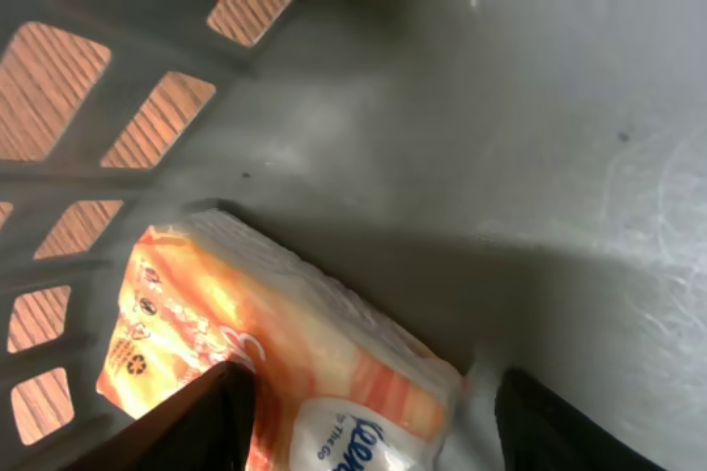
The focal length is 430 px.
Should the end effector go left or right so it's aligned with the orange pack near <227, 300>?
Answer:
left
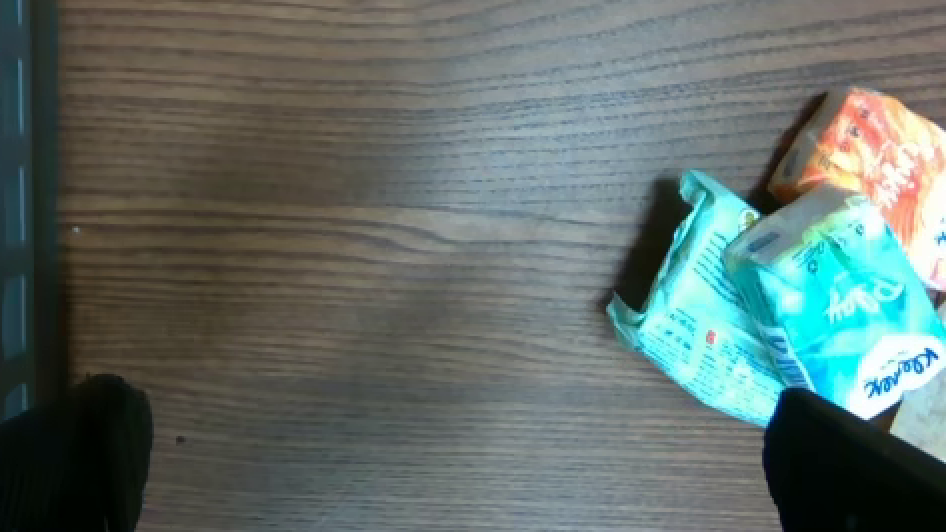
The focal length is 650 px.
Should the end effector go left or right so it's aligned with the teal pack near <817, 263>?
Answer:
right
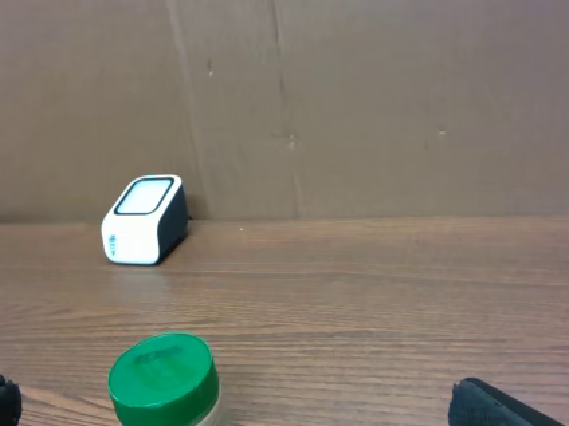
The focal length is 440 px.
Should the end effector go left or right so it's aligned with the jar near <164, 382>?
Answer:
left
